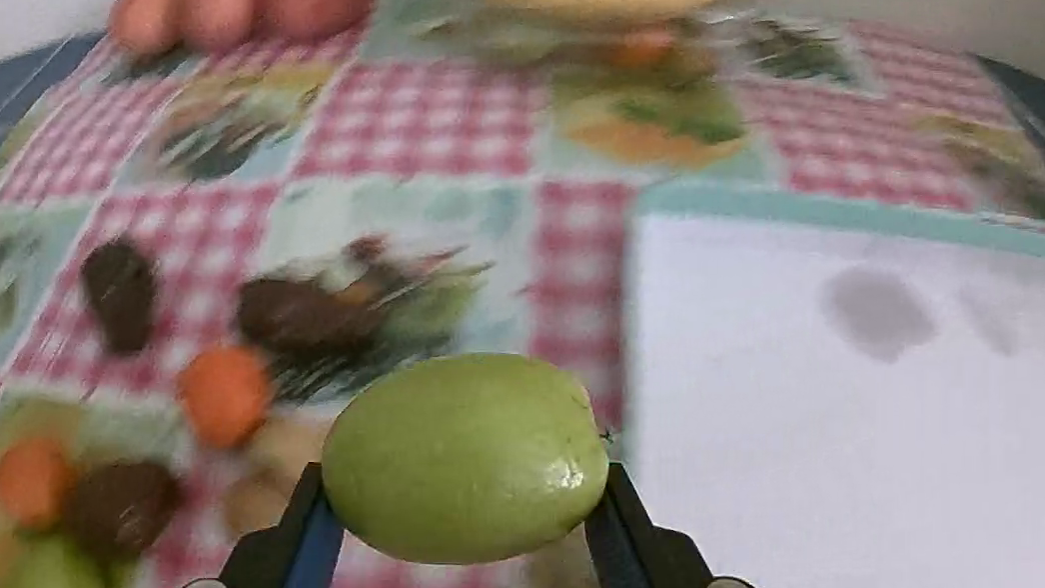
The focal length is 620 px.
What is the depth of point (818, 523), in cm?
16.9
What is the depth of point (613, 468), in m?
0.111
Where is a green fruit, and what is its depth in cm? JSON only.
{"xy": [464, 457], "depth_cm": 9.5}
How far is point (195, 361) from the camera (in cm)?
19.8
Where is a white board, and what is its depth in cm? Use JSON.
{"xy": [869, 426], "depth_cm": 18.6}
